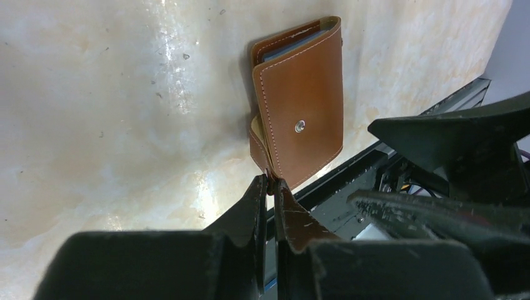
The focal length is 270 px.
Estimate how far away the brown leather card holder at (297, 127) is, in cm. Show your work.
Actual size ≈ 11.0 cm
Edges: (296, 27), (296, 185)
Apparent size = 185 - 27 = 158 px
Distance from the camera = focal length × actual size / apparent size = 270 × 11.0 / 158 = 18.8 cm
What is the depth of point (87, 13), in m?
0.099
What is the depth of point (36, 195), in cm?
11.2
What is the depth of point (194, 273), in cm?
3.0
